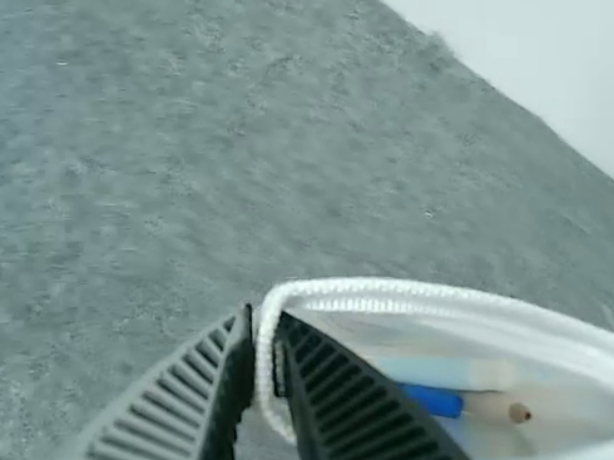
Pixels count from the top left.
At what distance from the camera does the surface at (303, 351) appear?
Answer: Around 12.1cm
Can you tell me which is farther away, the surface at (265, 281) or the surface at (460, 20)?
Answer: The surface at (460, 20)
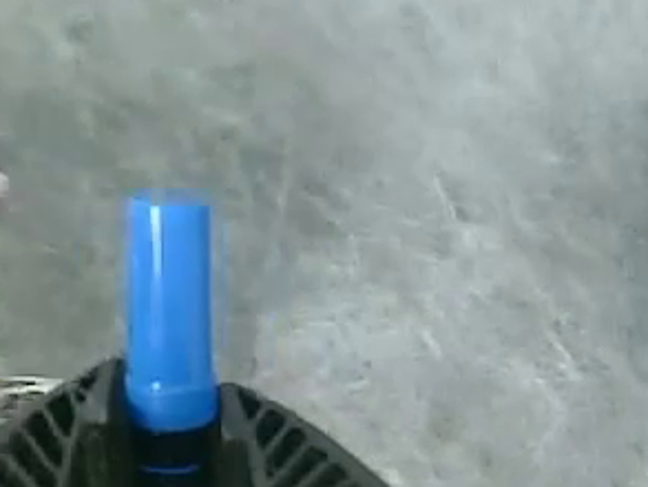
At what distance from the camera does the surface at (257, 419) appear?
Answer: Around 12.1cm
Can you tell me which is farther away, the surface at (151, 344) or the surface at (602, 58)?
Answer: The surface at (602, 58)
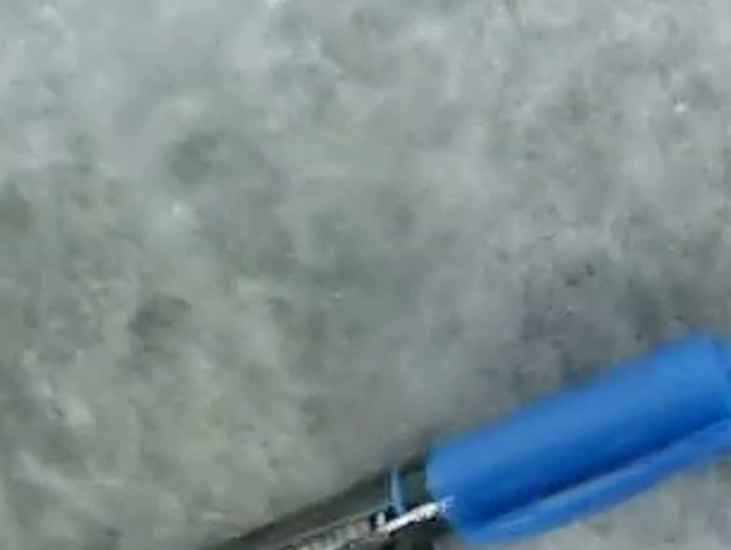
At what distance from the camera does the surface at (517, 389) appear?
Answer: Around 13.9cm
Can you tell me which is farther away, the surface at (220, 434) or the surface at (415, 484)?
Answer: The surface at (220, 434)
